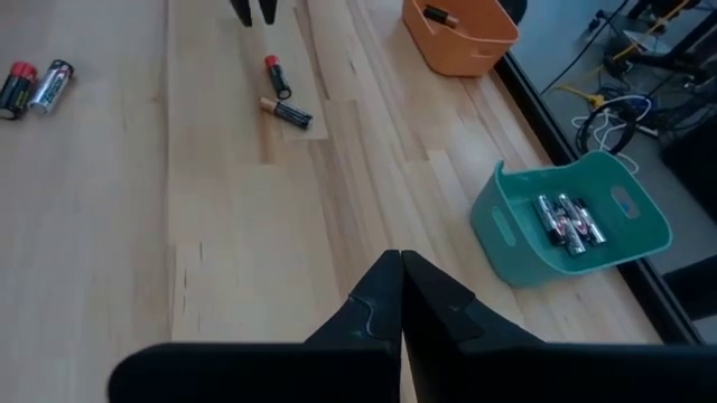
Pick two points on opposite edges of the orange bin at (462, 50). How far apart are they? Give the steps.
True span ~ 12.0 cm
Edge pixels: (413, 38), (518, 38)
Apparent span = 518 - 413 = 105 px
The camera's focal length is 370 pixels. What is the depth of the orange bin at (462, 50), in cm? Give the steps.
Distance from the camera = focal length * true span / apparent span = 370 * 12.0 / 105 = 42.3 cm
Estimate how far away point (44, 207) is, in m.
0.239
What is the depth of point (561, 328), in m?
0.293
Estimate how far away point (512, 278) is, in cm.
28.9
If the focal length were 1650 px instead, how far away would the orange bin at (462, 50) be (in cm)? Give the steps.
Distance from the camera = focal length * true span / apparent span = 1650 * 12.0 / 105 = 188.6 cm
